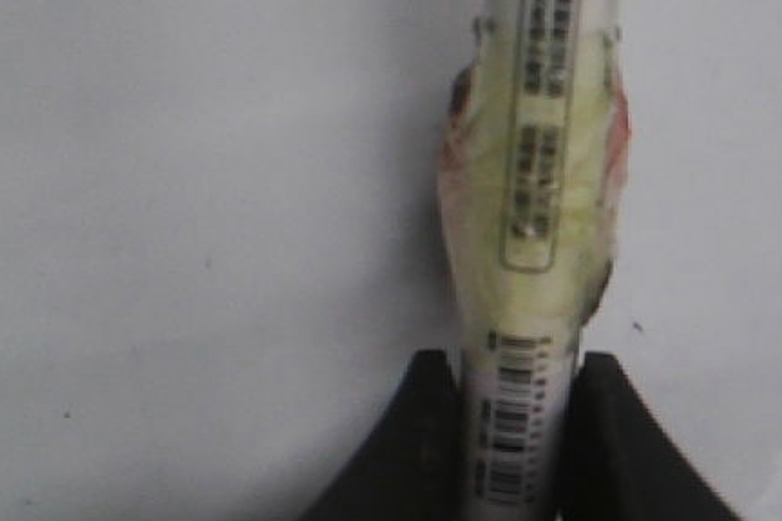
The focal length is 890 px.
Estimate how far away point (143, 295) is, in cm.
13.0
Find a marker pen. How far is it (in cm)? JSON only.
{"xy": [540, 129], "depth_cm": 8.7}
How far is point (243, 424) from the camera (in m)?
0.138
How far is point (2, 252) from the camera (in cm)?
12.5
